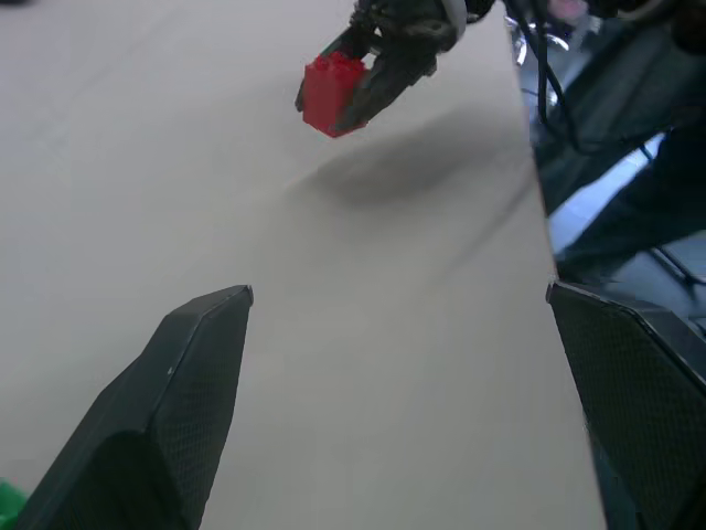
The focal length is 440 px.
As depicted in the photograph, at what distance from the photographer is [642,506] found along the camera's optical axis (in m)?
0.068

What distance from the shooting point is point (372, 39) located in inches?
11.31

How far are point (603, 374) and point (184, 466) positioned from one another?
7.4 centimetres

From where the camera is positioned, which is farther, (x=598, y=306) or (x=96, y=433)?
(x=598, y=306)

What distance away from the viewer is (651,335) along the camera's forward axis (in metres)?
0.068

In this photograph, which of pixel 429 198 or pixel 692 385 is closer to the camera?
pixel 692 385

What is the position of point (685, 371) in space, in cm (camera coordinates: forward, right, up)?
(6.1, 4.8, -1.5)

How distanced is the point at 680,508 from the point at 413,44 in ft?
0.907

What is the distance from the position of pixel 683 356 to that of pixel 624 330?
0.011m

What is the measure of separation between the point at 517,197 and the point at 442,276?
0.102 meters

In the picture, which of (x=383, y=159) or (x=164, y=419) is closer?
(x=164, y=419)

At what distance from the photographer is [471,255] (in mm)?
270

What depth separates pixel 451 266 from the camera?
0.263 m

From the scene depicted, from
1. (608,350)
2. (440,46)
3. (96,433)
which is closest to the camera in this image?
(96,433)

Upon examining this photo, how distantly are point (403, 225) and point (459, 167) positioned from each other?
0.263ft

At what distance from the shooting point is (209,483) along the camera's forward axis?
0.073m

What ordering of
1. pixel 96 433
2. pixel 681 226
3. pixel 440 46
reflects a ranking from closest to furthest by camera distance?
pixel 96 433 → pixel 440 46 → pixel 681 226

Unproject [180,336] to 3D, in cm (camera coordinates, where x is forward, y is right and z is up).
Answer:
(7.0, -2.8, -1.1)

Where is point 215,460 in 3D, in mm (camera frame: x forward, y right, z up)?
(76, -24, -34)

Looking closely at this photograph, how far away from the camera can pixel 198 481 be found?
0.068 m

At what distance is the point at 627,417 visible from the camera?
7.3 cm

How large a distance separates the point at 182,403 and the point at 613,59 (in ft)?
3.183

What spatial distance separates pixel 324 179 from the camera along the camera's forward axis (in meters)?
0.300
